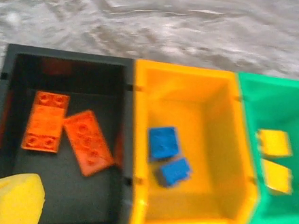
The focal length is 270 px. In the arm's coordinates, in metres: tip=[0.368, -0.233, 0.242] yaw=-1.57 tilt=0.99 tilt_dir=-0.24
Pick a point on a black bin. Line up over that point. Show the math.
Black bin: at (12, 62)
Spot straight below the gripper: (104, 219)
Gap right in the picture ≈ -0.105 m
Gap up in the picture ≈ 0.121 m
Picture right, in the arm's axes = (cos(yaw), sin(yaw)) = (cos(-1.57), sin(-1.57)) = (0.001, -1.000)
Picture up, in the arm's axes = (-sin(yaw), cos(yaw)) = (1.000, 0.001)
Move = gap right × picture right + gap up × picture up = -0.105 × (0.001, -1.000) + 0.121 × (1.000, 0.001) = (0.121, 0.105) m
Goal = tip + move = (0.368, -0.233) + (0.121, 0.105) = (0.489, -0.128) m
Distance to move = √(0.121² + 0.105²) = 0.160 m
Lined up before moving (within 0.02 m)? 0.160 ≥ 0.02, so no
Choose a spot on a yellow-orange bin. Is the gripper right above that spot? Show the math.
Yellow-orange bin: at (185, 79)
Spot straight below the gripper: (104, 219)
Gap right in the picture ≈ 0.067 m
Gap up in the picture ≈ 0.144 m
Picture right, in the arm's axes = (cos(yaw), sin(yaw)) = (cos(-1.57), sin(-1.57)) = (0.001, -1.000)
Picture up, in the arm's axes = (-sin(yaw), cos(yaw)) = (1.000, 0.001)
Move = gap right × picture right + gap up × picture up = 0.067 × (0.001, -1.000) + 0.144 × (1.000, 0.001) = (0.144, -0.067) m
Goal = tip + move = (0.368, -0.233) + (0.144, -0.067) = (0.512, -0.300) m
Distance to move = √(0.144² + (-0.067)²) = 0.159 m
Lined up (within 0.02 m)? 0.159 ≥ 0.02, so no
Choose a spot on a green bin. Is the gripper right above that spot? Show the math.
Green bin: at (284, 99)
Spot straight below the gripper: (104, 219)
Gap right in the picture ≈ 0.218 m
Gap up in the picture ≈ 0.150 m
Picture right, in the arm's axes = (cos(yaw), sin(yaw)) = (cos(-1.57), sin(-1.57)) = (0.001, -1.000)
Picture up, in the arm's axes = (-sin(yaw), cos(yaw)) = (1.000, 0.001)
Move = gap right × picture right + gap up × picture up = 0.218 × (0.001, -1.000) + 0.150 × (1.000, 0.001) = (0.150, -0.218) m
Goal = tip + move = (0.368, -0.233) + (0.150, -0.218) = (0.518, -0.451) m
Distance to move = √(0.150² + (-0.218)²) = 0.265 m
Lined up (within 0.02 m)? 0.265 ≥ 0.02, so no
